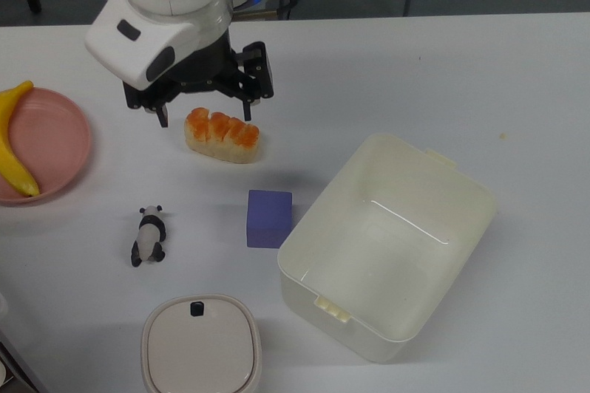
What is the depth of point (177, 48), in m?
0.542
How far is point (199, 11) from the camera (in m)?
0.522
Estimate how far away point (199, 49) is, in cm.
57.6
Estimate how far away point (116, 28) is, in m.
0.535
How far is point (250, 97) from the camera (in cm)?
68.9
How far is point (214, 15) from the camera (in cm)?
53.9
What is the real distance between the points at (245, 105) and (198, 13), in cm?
18.4
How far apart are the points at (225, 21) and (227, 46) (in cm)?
4.9
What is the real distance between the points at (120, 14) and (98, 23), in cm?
2.0
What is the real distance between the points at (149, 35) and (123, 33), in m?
0.024
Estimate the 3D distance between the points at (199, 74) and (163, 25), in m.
0.084
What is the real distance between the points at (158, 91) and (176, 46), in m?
0.139
